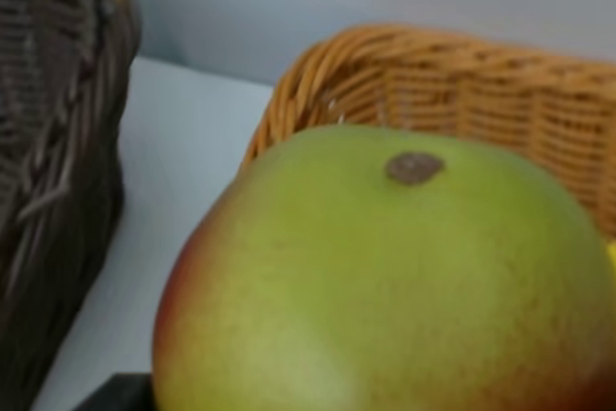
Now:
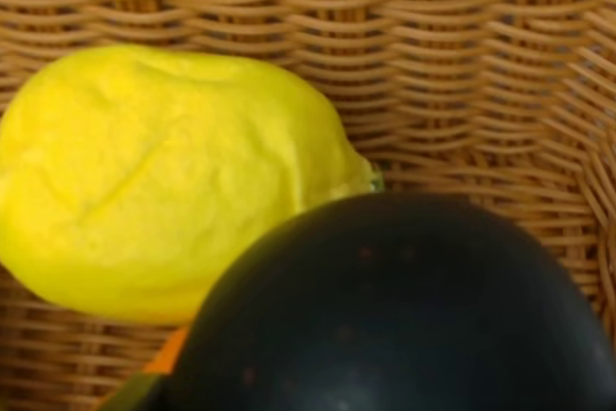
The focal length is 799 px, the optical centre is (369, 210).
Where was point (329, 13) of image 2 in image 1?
out of view
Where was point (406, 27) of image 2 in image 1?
out of view
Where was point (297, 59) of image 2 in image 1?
out of view
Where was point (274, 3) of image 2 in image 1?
out of view
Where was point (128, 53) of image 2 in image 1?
out of view
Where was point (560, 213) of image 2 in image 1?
out of view
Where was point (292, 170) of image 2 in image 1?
out of view
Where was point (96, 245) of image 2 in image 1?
out of view
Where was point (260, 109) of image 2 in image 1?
out of view
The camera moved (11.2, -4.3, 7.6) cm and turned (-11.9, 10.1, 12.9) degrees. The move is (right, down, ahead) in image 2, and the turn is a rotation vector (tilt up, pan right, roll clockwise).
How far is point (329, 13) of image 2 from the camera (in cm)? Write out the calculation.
Match in image 1: out of view, so can't triangulate
Depth by eye ≈ 18.8 cm
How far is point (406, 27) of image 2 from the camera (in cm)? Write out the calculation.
Match in image 1: out of view, so can't triangulate
Depth by eye ≈ 19.1 cm
